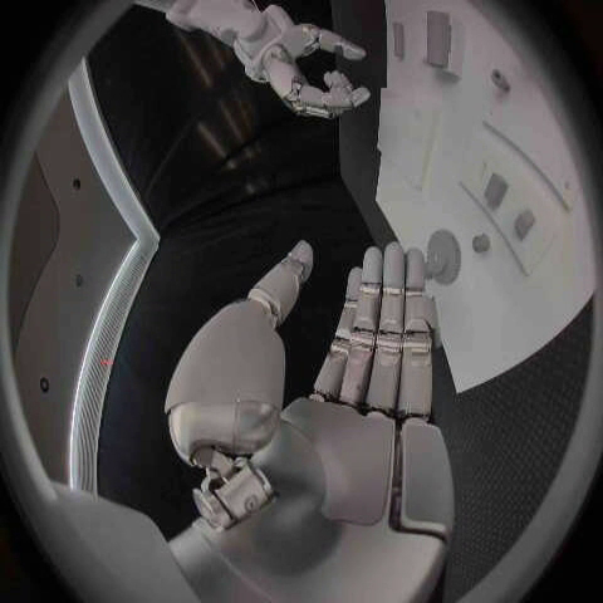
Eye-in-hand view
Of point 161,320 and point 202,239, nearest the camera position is point 161,320.
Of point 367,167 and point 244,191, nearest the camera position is point 367,167.
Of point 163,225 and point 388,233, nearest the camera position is point 388,233.
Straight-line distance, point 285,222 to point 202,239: 0.98 meters.
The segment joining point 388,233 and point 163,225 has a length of 2.67 meters.
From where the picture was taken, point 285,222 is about 1.34 meters away.
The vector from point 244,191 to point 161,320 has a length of 1.28 meters.
